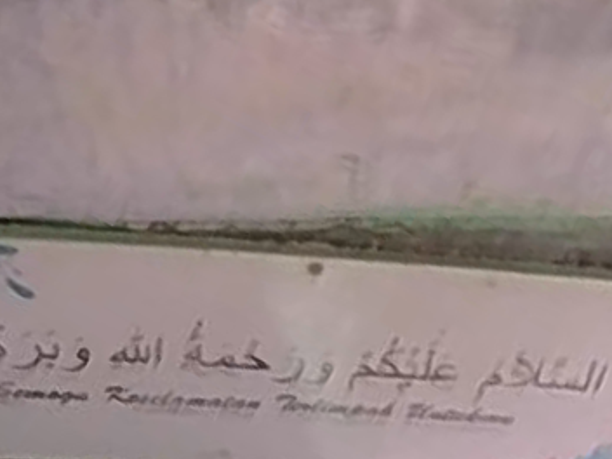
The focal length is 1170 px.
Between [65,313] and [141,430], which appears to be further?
[141,430]

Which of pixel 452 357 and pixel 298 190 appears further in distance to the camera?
pixel 452 357

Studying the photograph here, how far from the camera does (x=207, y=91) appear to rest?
1.100 ft

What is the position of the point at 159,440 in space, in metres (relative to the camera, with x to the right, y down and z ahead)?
(-0.052, 0.075, 0.412)

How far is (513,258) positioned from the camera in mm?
391

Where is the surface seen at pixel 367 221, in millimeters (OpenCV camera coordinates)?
(19, -2, 373)

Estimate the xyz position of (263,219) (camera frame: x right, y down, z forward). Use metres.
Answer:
(-0.013, -0.003, 0.368)

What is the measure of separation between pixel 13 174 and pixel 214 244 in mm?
67

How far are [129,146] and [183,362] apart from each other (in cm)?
8.5

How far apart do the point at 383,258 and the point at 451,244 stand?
2.2 centimetres

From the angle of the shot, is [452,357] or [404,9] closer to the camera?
[404,9]

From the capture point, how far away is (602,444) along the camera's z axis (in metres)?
0.440

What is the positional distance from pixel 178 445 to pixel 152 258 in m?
0.085

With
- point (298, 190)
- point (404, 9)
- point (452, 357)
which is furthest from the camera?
point (452, 357)

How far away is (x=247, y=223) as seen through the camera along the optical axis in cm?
36.7

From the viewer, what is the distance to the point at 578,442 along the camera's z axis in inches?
17.25

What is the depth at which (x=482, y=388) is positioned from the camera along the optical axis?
0.417 meters

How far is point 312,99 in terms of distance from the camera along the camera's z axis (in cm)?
34.1

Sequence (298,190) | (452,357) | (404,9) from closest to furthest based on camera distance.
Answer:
(404,9) < (298,190) < (452,357)

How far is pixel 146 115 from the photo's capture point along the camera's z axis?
1.109 feet

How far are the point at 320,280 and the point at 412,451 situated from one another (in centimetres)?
9.5

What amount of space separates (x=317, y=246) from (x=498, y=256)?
6.0 centimetres

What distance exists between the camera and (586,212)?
0.383 metres
